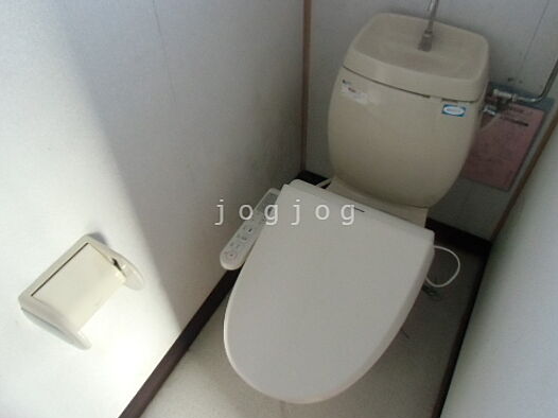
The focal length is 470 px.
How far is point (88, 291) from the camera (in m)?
0.766
